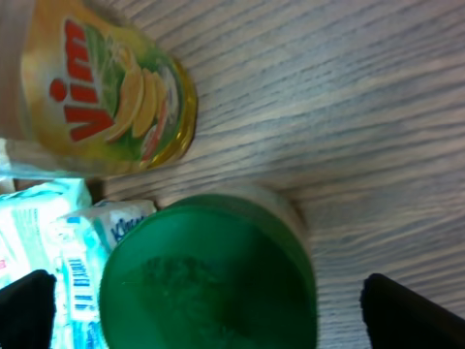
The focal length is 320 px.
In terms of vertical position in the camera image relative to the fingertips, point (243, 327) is further down.
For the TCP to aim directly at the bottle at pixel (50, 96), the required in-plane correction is 39 millimeters to the left and 57 millimeters up.
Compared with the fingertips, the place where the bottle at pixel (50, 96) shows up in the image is higher.
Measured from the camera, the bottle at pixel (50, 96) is 75 millimeters away.
